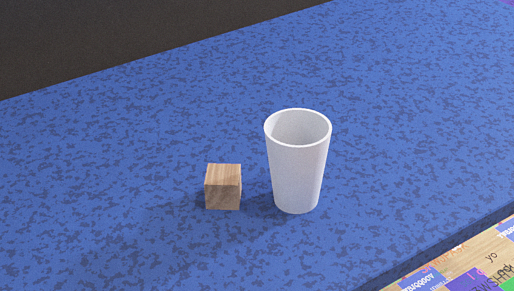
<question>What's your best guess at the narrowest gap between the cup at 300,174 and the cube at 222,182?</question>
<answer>~3.6 cm</answer>
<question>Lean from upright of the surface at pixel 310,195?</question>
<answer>~6 deg</answer>
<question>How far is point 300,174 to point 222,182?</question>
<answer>~9.3 cm</answer>
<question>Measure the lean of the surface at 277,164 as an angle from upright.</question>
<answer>~6 deg</answer>
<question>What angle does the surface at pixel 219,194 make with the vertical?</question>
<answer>~0 deg</answer>
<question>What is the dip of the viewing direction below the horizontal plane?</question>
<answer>~37 deg</answer>
